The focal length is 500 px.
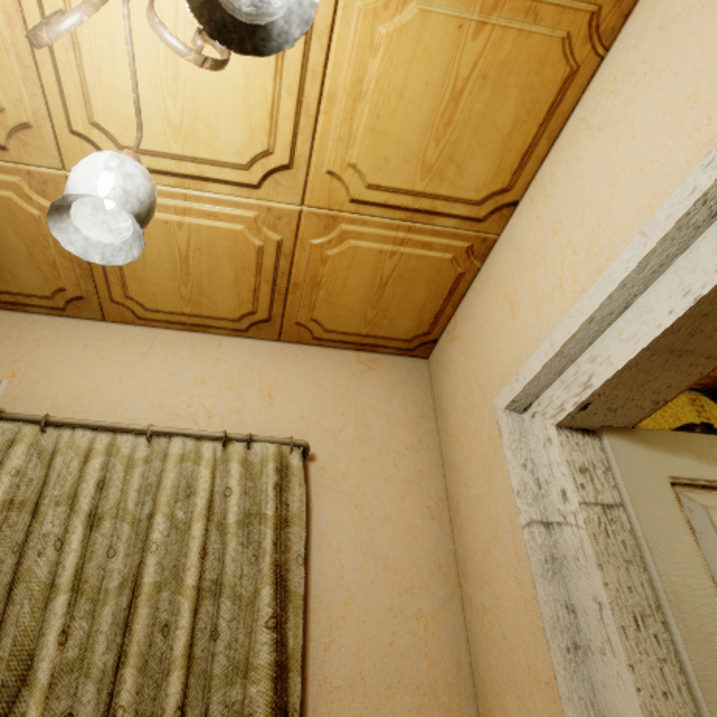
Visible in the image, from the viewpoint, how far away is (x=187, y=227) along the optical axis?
183 centimetres

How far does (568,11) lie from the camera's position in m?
1.30

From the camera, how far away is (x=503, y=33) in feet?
4.38

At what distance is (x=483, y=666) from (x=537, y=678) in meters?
0.34

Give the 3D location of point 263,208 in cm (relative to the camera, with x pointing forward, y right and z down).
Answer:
(178, -36, -56)

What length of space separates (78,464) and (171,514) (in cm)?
39

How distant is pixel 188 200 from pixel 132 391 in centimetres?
89

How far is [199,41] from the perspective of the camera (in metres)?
1.06

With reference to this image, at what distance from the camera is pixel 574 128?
1.52 meters

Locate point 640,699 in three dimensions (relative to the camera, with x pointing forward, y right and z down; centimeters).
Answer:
(112, 57, 70)

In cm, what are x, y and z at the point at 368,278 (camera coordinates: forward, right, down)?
(210, 4, -34)

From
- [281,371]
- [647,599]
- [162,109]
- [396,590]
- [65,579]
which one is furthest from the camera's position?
[281,371]

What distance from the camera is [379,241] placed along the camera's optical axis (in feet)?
6.34

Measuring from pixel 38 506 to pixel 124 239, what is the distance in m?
1.17

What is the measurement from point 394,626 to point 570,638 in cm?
73

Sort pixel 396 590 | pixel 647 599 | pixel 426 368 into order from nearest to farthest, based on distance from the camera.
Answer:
pixel 647 599 < pixel 396 590 < pixel 426 368

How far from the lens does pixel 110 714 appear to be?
144cm

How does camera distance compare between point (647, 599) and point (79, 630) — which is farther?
point (79, 630)

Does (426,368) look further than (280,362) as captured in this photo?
Yes

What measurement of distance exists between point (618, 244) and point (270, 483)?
4.51 feet

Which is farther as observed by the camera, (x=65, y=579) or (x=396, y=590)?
(x=396, y=590)

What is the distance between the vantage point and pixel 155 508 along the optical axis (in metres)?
1.77

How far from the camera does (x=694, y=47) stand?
3.64 feet
